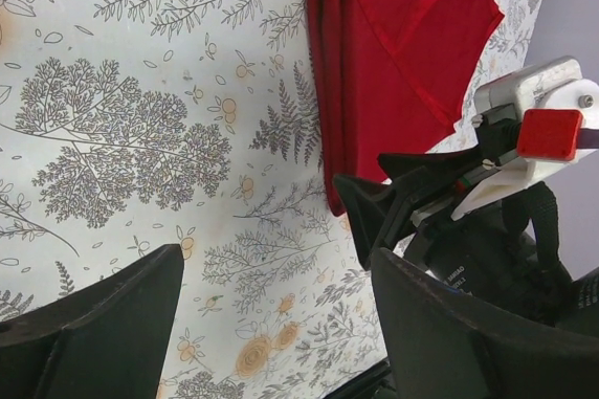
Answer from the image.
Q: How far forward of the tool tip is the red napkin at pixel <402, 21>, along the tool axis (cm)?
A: 28.2 centimetres
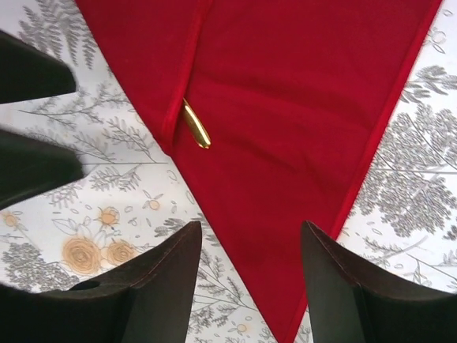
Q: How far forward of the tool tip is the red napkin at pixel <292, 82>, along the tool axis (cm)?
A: 13.4 centimetres
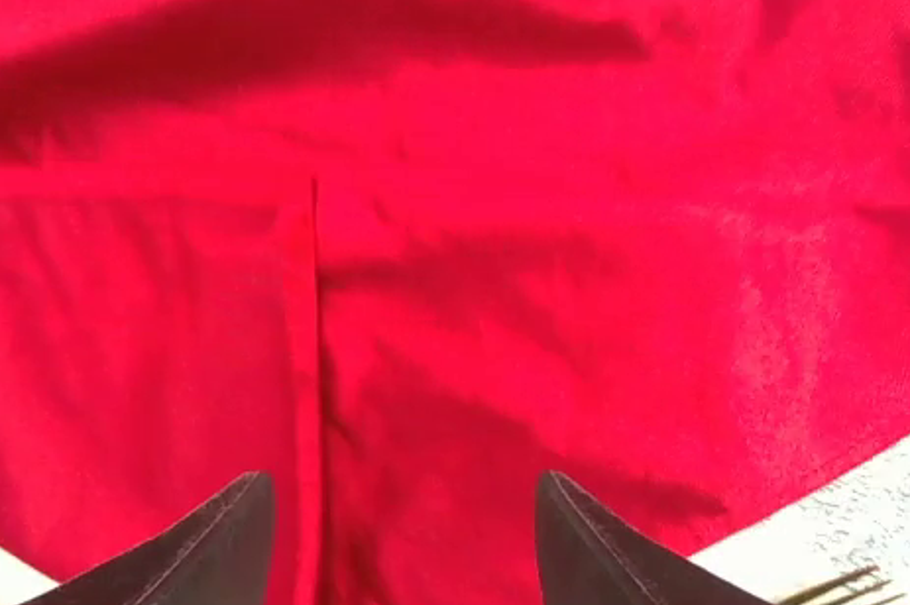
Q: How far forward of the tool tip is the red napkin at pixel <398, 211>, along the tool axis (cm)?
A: 10.8 centimetres
